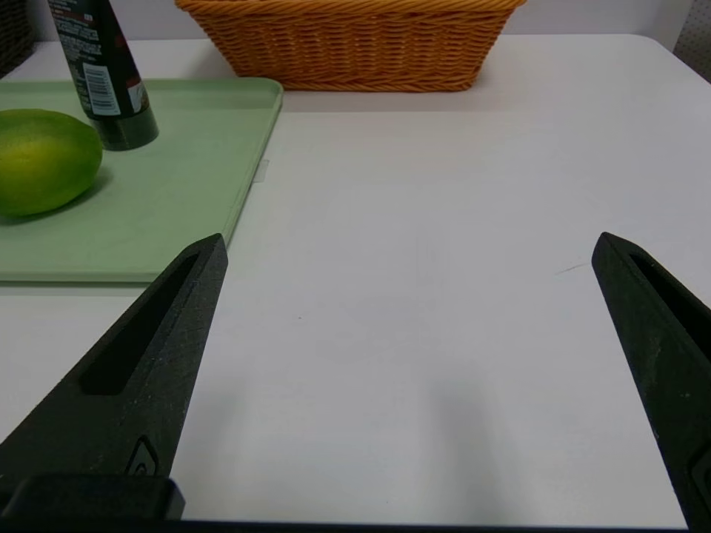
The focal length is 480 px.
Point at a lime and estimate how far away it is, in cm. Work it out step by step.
Position in the image: (25, 152)
Opposite edges: (23, 109), (23, 215)
Size in pixels = 215 − 109 = 106 px
Actual size ≈ 6.4 cm
Depth = focal length × actual size / size in pixels = 480 × 6.4 / 106 = 29.0 cm
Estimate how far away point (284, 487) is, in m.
0.183
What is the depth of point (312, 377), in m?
0.219
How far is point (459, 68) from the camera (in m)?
0.422
